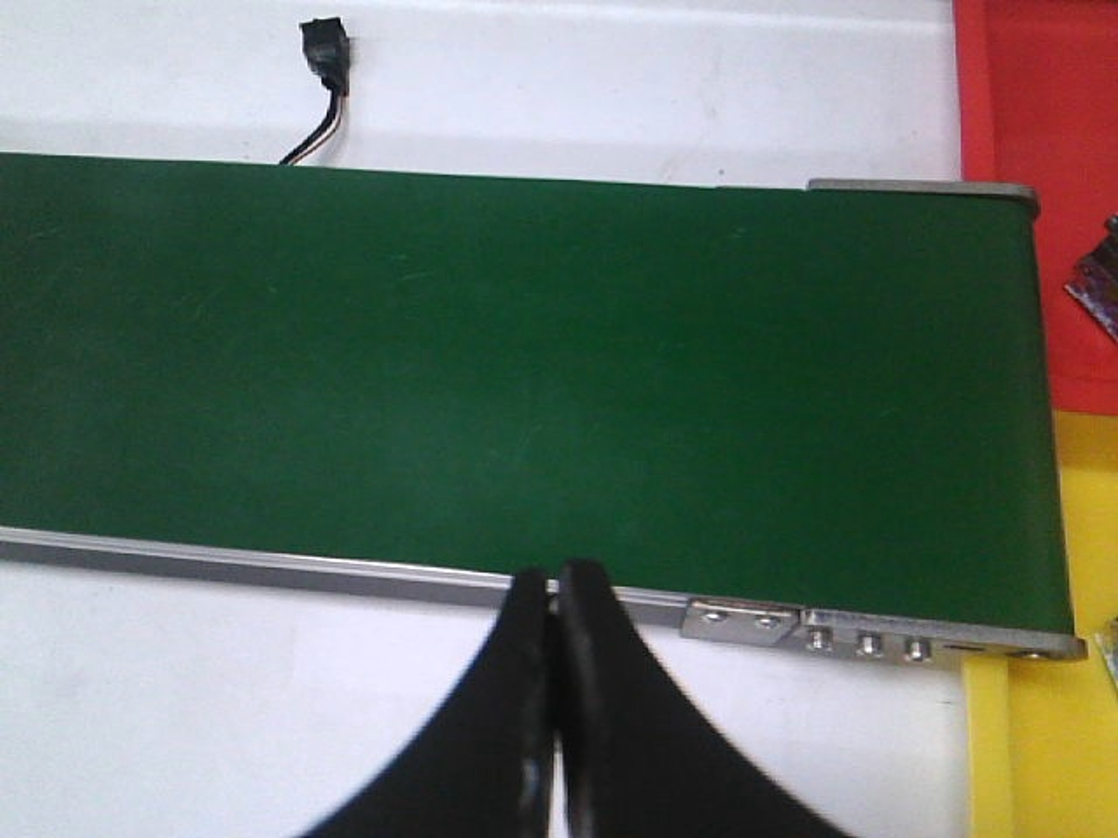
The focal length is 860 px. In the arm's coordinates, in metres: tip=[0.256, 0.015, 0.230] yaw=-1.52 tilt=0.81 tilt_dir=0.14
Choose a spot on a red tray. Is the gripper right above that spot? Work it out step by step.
Red tray: at (1038, 60)
Spot straight below the gripper: (623, 729)
Error right in the image ≈ 0.207 m
Error up in the image ≈ 0.297 m
Image right, in the arm's axes = (cos(yaw), sin(yaw)) = (cos(-1.52), sin(-1.52)) = (0.051, -0.999)
Image up, in the arm's axes = (-sin(yaw), cos(yaw)) = (0.999, 0.051)
Move = error right × image right + error up × image up = 0.207 × (0.051, -0.999) + 0.297 × (0.999, 0.051) = (0.307, -0.192) m
New position = tip + move = (0.256, 0.015) + (0.307, -0.192) = (0.563, -0.177) m
Length of the move = √(0.307² + (-0.192)²) = 0.362 m
Lined up (within 0.02 m)? 0.362 ≥ 0.02, so no
